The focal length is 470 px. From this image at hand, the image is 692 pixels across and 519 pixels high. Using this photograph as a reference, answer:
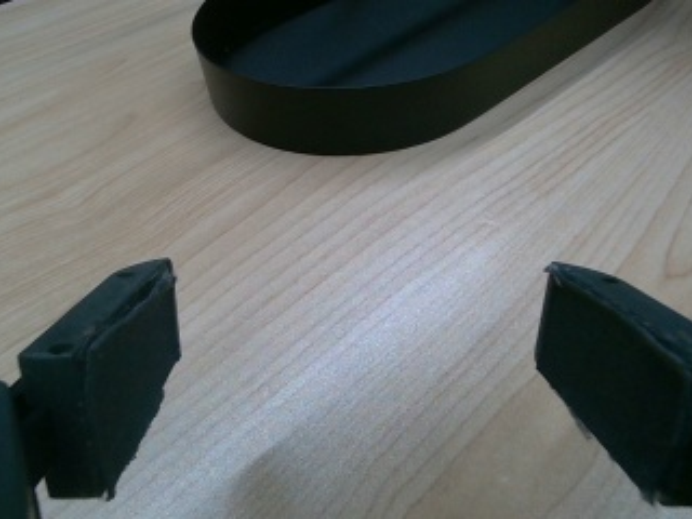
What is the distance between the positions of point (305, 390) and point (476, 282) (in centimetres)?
6.5

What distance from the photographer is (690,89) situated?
213 mm

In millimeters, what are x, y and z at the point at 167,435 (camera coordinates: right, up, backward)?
(-50, -49, -126)

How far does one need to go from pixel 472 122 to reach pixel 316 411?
14.4 cm

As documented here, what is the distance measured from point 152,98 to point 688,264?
0.786 feet

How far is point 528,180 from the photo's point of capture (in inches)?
7.20

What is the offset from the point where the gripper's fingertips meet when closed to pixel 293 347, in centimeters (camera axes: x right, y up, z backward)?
(-1.7, -1.9, -2.9)

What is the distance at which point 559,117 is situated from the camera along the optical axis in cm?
20.6

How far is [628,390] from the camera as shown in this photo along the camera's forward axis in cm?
7.4

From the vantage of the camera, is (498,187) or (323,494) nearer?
(323,494)

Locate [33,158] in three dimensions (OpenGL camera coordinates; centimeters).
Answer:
(-14.7, 4.7, -20.9)

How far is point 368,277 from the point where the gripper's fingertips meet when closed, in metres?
0.04

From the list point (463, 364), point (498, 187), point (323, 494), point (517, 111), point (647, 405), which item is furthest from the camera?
point (517, 111)

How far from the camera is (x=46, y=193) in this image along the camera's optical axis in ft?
0.63

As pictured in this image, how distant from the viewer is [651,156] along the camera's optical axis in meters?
0.19

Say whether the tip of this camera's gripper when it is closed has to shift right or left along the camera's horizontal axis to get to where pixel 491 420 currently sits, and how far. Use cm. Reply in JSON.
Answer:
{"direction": "right", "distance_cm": 3.7}

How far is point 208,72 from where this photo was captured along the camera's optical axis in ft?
0.66

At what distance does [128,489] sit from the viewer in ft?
0.39

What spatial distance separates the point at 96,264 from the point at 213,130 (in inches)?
3.34

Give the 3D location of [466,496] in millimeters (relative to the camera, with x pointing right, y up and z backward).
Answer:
(29, -57, -115)

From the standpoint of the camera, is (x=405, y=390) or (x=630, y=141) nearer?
(x=405, y=390)

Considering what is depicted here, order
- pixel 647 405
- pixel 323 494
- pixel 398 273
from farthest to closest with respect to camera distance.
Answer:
pixel 398 273, pixel 323 494, pixel 647 405

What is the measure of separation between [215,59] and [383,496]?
0.718 feet

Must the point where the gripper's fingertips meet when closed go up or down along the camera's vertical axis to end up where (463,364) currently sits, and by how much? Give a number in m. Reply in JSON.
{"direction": "down", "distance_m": 0.022}

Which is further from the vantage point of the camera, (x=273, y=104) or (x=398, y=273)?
(x=273, y=104)

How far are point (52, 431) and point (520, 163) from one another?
17.9cm

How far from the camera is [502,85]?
0.21m
